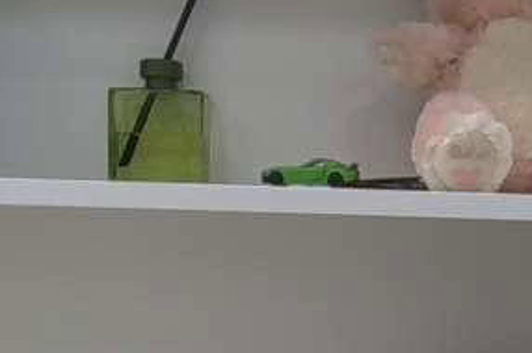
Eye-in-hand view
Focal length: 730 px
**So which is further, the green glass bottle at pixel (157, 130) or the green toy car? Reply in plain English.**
That would be the green glass bottle.

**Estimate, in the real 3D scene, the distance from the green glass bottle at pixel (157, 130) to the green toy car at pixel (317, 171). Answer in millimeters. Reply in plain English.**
They're about 223 millimeters apart.

